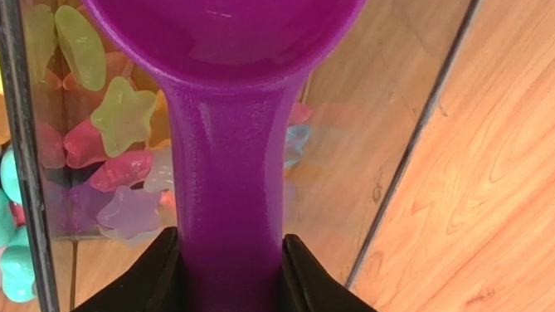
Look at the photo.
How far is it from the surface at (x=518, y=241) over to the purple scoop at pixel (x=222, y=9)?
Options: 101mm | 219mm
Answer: 219mm
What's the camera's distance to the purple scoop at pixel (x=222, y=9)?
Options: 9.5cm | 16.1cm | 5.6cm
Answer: 9.5cm
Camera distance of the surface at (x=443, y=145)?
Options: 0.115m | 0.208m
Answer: 0.208m
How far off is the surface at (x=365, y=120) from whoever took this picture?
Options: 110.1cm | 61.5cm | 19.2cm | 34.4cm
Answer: 19.2cm
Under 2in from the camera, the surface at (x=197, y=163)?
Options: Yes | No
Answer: No
